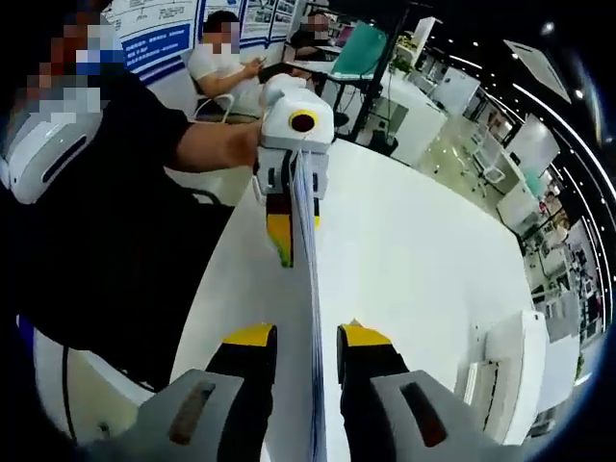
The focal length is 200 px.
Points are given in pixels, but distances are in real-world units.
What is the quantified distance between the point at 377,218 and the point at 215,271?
0.34 metres

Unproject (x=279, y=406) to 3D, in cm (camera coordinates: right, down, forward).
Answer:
(-3.8, 24.0, 20.5)

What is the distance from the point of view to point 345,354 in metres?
0.08

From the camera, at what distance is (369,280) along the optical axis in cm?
33.9

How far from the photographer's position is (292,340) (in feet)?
0.86

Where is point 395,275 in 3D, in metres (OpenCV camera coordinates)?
(0.167, 0.078, 0.355)

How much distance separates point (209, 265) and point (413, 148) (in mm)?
2126

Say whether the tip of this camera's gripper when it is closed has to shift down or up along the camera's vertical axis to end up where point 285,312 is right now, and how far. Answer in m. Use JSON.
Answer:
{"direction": "down", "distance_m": 0.059}

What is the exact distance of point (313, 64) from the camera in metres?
0.66

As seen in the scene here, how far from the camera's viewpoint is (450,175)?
7.735 feet

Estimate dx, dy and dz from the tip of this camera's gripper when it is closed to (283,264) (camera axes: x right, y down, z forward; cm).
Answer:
(-3.2, -2.9, 5.2)

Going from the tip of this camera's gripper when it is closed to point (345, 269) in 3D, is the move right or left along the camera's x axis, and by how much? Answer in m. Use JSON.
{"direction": "right", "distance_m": 0.054}

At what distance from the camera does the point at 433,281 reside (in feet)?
1.21

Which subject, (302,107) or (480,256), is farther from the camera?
(480,256)

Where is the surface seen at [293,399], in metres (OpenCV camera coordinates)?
(-0.019, 0.233, 0.215)

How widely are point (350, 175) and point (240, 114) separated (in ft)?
3.62

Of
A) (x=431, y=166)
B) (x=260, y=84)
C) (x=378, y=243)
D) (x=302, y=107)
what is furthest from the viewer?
(x=431, y=166)

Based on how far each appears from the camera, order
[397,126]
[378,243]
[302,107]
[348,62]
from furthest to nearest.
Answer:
[397,126], [348,62], [378,243], [302,107]

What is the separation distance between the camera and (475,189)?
2.42 meters

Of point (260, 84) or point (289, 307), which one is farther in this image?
point (260, 84)

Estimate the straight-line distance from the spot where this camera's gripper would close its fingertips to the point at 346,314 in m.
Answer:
0.19

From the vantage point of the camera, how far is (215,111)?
44.61 inches

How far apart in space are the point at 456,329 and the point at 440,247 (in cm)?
20.5

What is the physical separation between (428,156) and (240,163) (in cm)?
305.9

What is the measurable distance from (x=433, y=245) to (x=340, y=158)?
0.33m

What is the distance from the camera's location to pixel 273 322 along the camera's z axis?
271 mm

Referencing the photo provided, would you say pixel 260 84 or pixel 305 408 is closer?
pixel 305 408
